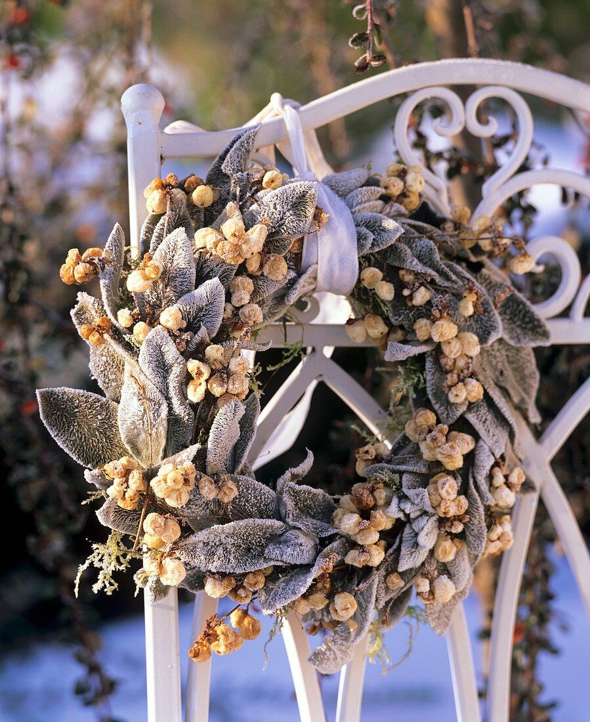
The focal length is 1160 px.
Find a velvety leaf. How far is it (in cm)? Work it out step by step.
Location: (168, 384)
Endpoints: (155, 327), (184, 447)
Size in the image = √((184 - 155)² + (447 - 327)²) = 123 px
Physical size ≈ 7.8 cm
Depth = focal length × physical size / size in the image = 1160 × 7.8 / 123 = 73.6 cm
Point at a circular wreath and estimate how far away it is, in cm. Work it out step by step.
Location: (216, 400)
Endpoints: (116, 226), (472, 573)
Size in the image = √((472 - 116)² + (573 - 226)²) = 497 px
Physical size ≈ 33.1 cm
Depth = focal length × physical size / size in the image = 1160 × 33.1 / 497 = 77.3 cm
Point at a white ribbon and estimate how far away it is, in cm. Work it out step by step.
Location: (340, 217)
Endpoints: (279, 93), (347, 294)
Size in the image = √((347 - 279)² + (294 - 93)²) = 212 px
Physical size ≈ 14.3 cm
Depth = focal length × physical size / size in the image = 1160 × 14.3 / 212 = 78.2 cm
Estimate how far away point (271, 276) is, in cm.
75.8
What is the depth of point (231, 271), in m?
0.750
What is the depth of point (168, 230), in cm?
75.9
